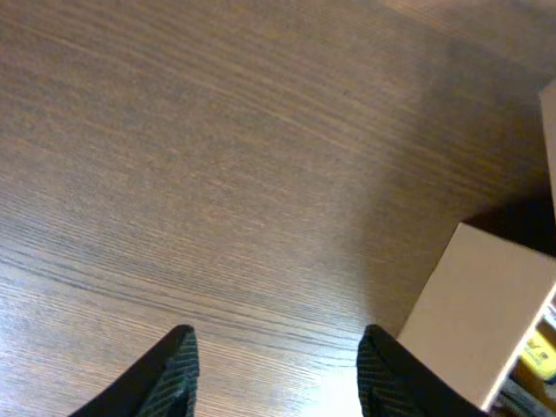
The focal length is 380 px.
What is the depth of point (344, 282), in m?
0.300
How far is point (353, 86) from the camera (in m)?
0.273
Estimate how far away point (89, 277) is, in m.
0.277
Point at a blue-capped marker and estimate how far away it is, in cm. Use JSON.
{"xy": [555, 317], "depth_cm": 31.1}
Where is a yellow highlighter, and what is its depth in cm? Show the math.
Pixel: (542, 358)
Edges: (531, 370), (554, 347)
Size in pixels = sqrt((554 - 531)^2 + (370 - 347)^2) = 33 px
Actual size ≈ 2.6 cm
Depth = focal length * actual size / size in pixels = 380 * 2.6 / 33 = 29.9 cm
